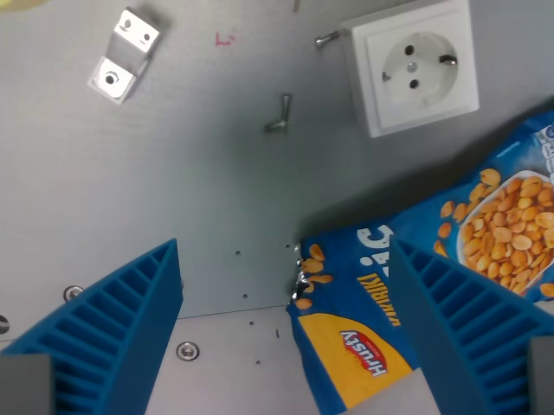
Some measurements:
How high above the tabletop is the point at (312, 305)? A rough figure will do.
Roughly 32 mm
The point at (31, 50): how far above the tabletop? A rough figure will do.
Roughly 0 mm
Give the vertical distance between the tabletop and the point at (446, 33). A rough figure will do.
Roughly 46 mm
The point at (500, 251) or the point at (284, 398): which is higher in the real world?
The point at (500, 251)
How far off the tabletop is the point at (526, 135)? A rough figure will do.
Roughly 20 mm
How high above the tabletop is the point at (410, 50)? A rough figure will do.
Roughly 33 mm
